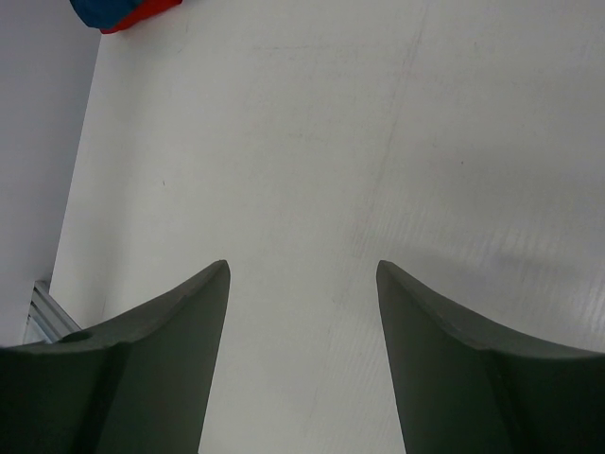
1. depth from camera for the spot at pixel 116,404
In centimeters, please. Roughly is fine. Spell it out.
Six centimetres
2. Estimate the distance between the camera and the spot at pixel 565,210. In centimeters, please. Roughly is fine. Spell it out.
Twenty-three centimetres
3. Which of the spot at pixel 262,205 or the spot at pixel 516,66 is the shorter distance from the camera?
The spot at pixel 516,66
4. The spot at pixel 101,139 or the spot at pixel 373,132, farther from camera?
The spot at pixel 101,139
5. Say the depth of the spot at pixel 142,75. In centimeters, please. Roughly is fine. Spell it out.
Fifty-five centimetres
